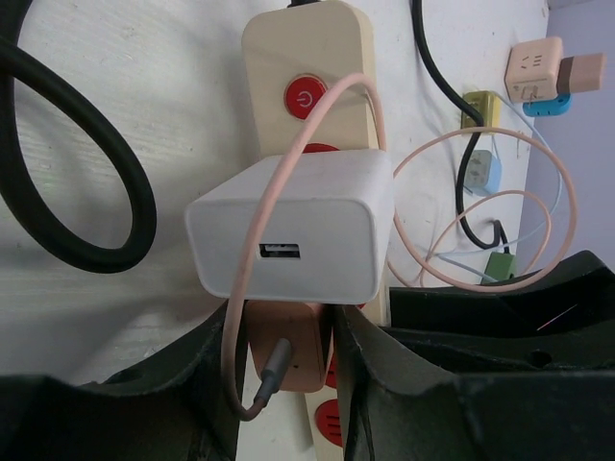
1. Are the gripper and the round red power button at 306,90 aligned to within 5 cm?
Nope
2. Determine if the end effector, advanced 2.1 cm along its pointing direction, would still be short of the round red power button at 306,90.
Yep
3. how far the white boxy plastic charger block from gripper fingers
About 5.6 cm
